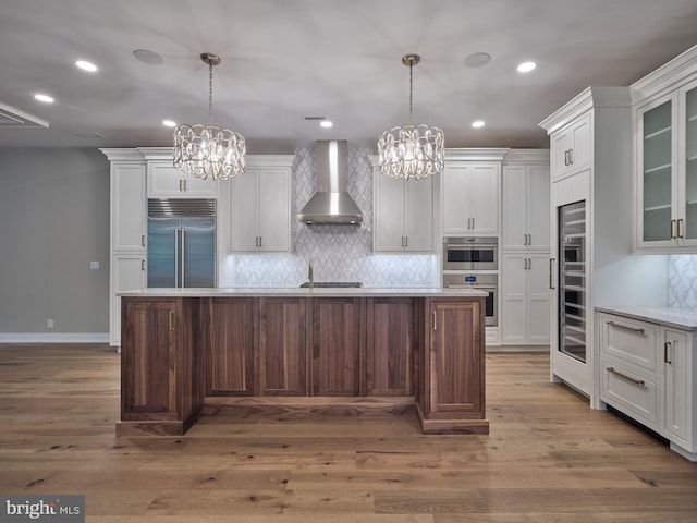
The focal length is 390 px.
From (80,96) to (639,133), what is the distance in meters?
4.97

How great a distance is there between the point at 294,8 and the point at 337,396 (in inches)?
106

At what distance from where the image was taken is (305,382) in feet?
9.86

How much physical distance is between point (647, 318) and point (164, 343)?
325 cm

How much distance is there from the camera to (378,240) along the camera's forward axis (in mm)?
5211

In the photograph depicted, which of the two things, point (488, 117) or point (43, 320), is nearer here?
point (488, 117)

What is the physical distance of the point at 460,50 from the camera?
2.95 meters

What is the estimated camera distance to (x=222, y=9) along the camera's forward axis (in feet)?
8.08

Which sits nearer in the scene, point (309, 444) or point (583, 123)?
point (309, 444)

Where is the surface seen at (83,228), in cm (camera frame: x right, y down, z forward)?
(-378, -47, 558)

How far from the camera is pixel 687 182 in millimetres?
2703

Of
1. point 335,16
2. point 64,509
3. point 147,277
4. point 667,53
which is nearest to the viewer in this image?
point 64,509

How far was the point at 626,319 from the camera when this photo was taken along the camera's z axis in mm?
2832

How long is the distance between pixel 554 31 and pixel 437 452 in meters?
2.91

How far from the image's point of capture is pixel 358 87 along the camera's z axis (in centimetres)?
360

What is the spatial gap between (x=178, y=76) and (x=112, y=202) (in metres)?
2.45

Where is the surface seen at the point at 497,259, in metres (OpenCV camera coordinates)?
(1.92, -0.02, 5.05)

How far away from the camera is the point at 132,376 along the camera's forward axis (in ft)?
8.84

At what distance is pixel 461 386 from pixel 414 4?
250 cm

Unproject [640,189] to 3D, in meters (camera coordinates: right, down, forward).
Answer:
(2.30, -0.57, 3.08)

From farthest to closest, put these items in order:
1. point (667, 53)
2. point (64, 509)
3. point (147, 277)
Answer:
point (147, 277) → point (667, 53) → point (64, 509)

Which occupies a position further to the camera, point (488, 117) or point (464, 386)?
point (488, 117)

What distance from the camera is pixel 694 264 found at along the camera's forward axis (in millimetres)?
2930
